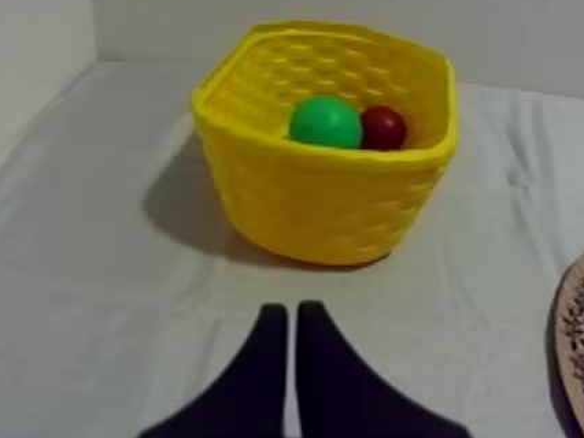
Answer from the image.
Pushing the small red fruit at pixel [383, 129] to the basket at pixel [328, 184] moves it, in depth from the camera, closer
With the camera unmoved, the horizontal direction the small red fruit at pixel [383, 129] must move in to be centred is left.
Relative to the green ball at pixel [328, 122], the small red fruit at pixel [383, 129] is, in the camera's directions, 0.05 m right, 0.00 m down and 0.02 m forward.
